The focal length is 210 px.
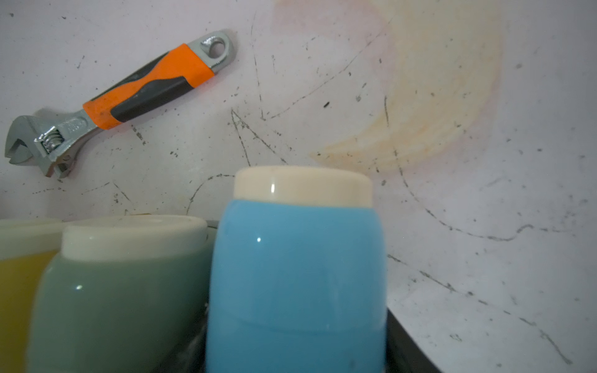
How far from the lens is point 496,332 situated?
11.6 cm

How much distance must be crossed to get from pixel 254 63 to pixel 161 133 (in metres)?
0.086

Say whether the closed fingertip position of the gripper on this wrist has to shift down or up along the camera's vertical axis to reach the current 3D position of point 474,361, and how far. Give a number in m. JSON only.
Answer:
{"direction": "down", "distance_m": 0.044}

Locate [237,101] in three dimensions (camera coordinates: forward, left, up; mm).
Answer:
(150, 41, 53)

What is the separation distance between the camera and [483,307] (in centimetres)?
11.8

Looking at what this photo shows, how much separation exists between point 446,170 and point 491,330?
87mm

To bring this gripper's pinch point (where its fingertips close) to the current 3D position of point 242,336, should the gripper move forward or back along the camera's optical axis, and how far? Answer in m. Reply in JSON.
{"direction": "back", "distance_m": 0.045}

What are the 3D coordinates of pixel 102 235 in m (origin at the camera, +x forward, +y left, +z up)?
(0.067, 0.061, -0.016)

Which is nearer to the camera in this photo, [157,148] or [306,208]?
[306,208]

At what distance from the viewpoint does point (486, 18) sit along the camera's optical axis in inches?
4.98

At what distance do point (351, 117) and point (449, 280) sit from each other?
10.8 centimetres

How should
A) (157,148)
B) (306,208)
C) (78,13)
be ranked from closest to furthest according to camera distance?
(306,208) → (157,148) → (78,13)

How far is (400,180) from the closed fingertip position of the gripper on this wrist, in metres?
0.089

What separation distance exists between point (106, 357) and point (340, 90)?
15.6cm

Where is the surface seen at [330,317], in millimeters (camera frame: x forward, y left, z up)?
(50, -9, -31)

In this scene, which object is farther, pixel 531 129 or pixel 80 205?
pixel 80 205

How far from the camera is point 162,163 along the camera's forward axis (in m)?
0.157

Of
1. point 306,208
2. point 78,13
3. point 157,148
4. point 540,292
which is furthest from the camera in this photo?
point 78,13

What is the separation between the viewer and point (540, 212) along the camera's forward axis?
11.6cm

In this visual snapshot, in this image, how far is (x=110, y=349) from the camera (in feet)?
0.206

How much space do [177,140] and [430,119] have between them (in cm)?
17.4

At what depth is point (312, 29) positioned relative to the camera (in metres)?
0.144

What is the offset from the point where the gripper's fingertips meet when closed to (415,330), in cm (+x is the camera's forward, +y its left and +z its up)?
(2.7, -7.1, -3.2)

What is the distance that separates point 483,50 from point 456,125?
0.149 ft

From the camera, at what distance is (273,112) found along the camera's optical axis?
5.72 inches

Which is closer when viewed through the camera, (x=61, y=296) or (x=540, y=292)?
(x=61, y=296)

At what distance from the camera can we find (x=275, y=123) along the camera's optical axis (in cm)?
14.4
